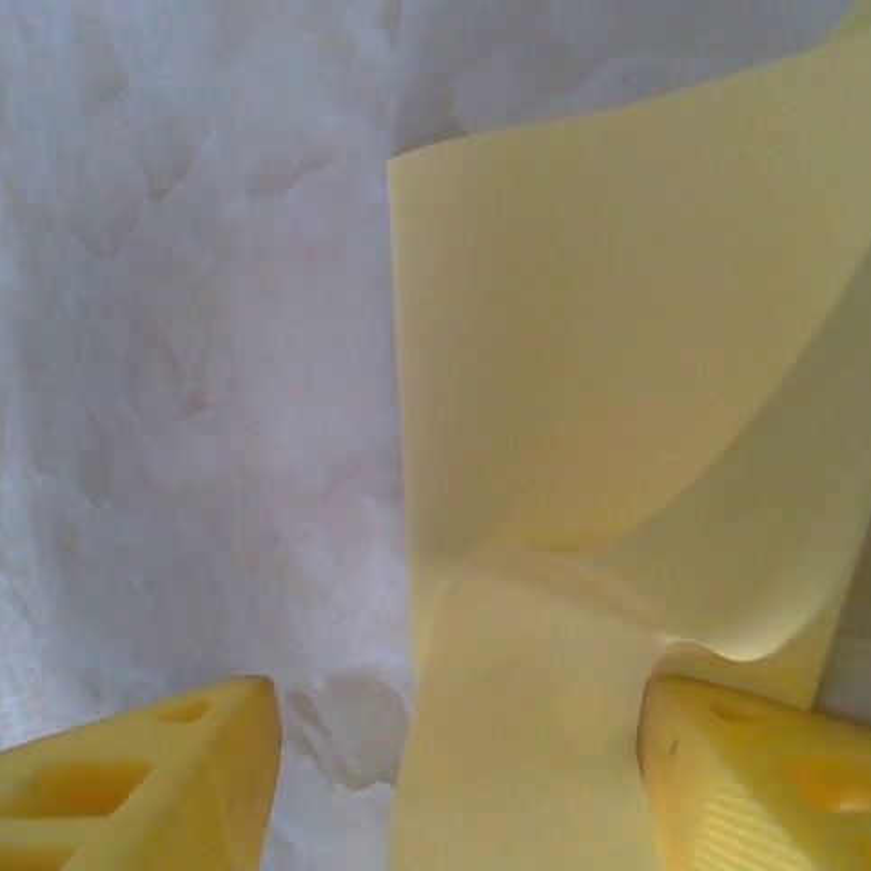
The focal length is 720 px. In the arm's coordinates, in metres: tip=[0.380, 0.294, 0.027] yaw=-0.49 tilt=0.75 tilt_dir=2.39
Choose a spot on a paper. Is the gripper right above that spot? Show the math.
Paper: pixel (683, 307)
Spot straight below the gripper: (527, 670)
Error right in the image ≈ 0.018 m
Error up in the image ≈ 0.053 m
Image right, in the arm's axes = (cos(yaw), sin(yaw)) = (cos(-0.49), sin(-0.49)) = (0.882, -0.471)
Image up, in the arm's axes = (-sin(yaw), cos(yaw)) = (0.471, 0.882)
Move = error right × image right + error up × image up = 0.018 × (0.882, -0.471) + 0.053 × (0.471, 0.882) = (0.041, 0.038) m
New position = tip + move = (0.380, 0.294) + (0.041, 0.038) = (0.421, 0.332) m
Length of the move = √(0.041² + 0.038²) = 0.056 m
Lined up (within 0.02 m)? 0.056 ≥ 0.02, so no
